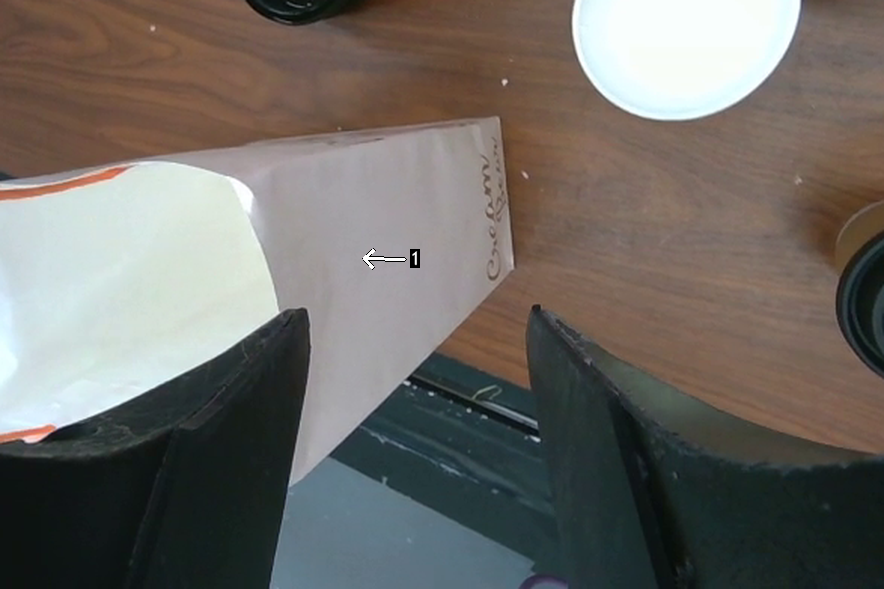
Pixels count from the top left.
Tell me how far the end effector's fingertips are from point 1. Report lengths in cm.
The gap is 9.4 cm.
